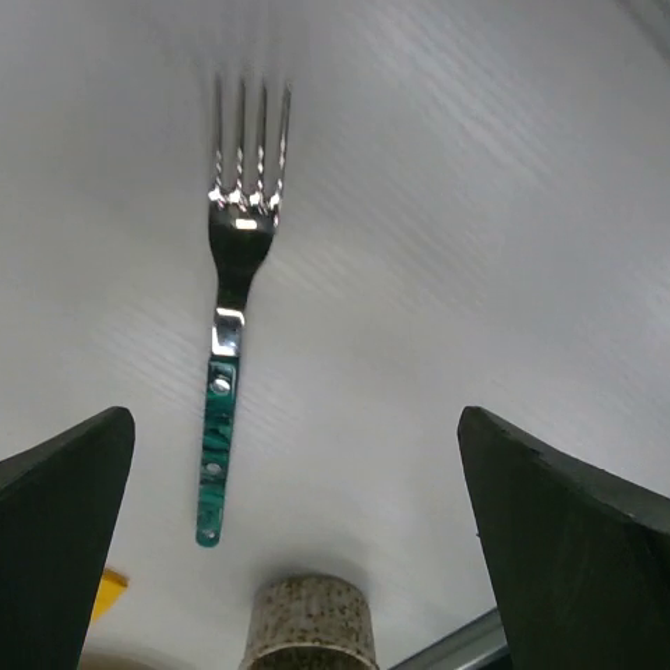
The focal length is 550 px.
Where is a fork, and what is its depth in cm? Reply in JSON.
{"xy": [244, 215], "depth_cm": 18.7}
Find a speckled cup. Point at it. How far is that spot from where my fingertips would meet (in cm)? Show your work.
Where the fingertips would meet: pixel (294, 414), depth: about 14.9 cm
Speckled cup: pixel (310, 621), depth: about 26.4 cm
Forward = object depth - fingertip depth = 26.4 - 14.9 = 11.5 cm
Right of the fingertips: about 0.5 cm
Down from the fingertips: about 11.7 cm
Total distance = sqrt(forward^2 + right^2 + down^2) = sqrt(11.5^2 + 0.5^2 + 11.7^2) = 16.4 cm
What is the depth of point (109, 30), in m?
0.160
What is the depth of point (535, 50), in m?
0.160
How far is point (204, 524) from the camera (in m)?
0.258
